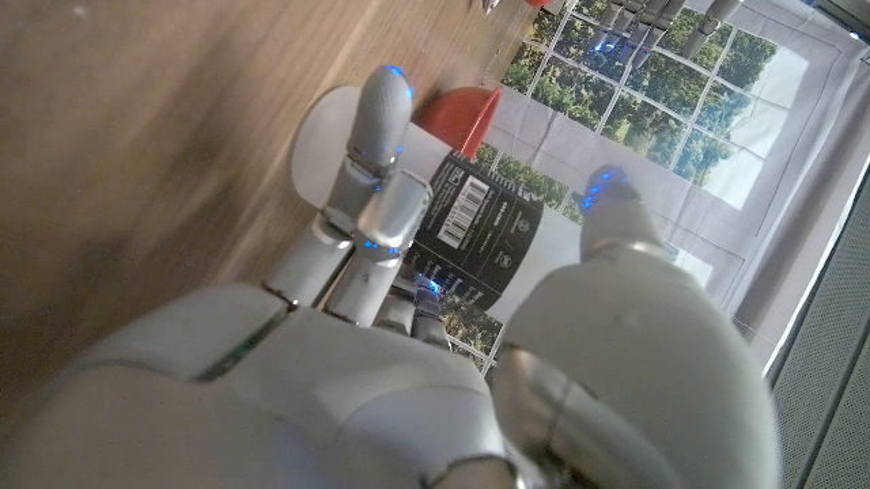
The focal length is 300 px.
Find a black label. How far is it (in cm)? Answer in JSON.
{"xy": [479, 228], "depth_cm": 12.2}
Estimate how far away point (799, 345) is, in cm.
122.6
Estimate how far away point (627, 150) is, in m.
0.769
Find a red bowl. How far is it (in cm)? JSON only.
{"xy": [457, 117], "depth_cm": 28.0}
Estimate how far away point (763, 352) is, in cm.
72.2
